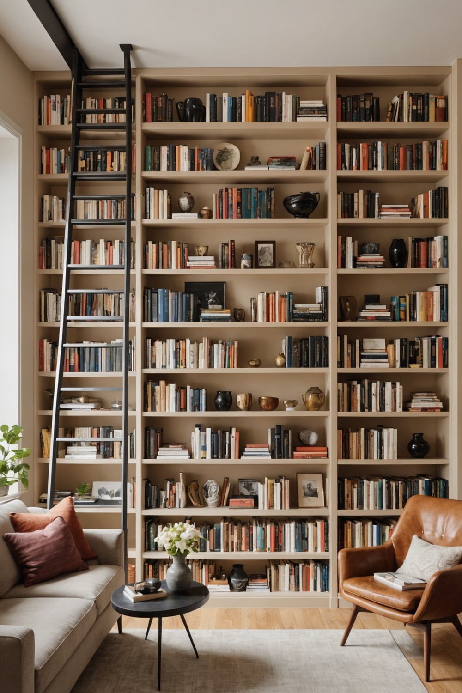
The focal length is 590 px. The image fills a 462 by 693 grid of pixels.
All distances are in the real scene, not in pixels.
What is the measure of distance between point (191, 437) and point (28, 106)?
2.56m

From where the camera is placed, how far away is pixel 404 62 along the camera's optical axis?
3992 millimetres

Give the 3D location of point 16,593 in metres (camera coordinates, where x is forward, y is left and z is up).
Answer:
(2.84, 1.03, -1.19)

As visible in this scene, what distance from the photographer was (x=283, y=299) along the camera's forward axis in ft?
13.5

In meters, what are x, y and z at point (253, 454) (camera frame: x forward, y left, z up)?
(4.06, -0.15, -0.74)

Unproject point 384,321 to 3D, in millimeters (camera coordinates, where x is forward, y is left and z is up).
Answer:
(4102, -1068, 172)

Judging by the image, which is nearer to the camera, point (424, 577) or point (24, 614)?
point (24, 614)

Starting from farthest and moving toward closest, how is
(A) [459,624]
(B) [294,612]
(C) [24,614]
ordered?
(B) [294,612], (A) [459,624], (C) [24,614]

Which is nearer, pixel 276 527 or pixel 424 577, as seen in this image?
pixel 424 577

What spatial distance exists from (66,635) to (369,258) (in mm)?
2957

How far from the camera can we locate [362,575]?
338cm

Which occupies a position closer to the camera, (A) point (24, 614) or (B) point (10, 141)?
(A) point (24, 614)

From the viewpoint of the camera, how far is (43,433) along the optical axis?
4145 mm

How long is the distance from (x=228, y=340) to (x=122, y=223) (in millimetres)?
1105

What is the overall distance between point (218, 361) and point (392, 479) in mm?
1470

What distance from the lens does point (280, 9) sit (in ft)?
11.1

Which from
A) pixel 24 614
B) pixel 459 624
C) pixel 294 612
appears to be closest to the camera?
pixel 24 614

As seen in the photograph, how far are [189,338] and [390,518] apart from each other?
6.36 feet

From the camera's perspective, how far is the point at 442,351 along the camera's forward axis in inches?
159

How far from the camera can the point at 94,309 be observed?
4.15 m

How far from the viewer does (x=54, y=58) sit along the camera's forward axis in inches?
154

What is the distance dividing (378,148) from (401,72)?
0.53m

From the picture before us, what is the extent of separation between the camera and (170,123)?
406 centimetres
